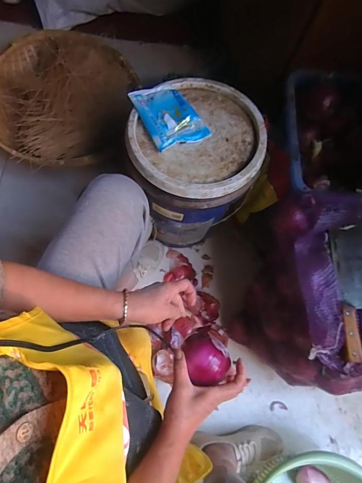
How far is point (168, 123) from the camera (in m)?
0.675
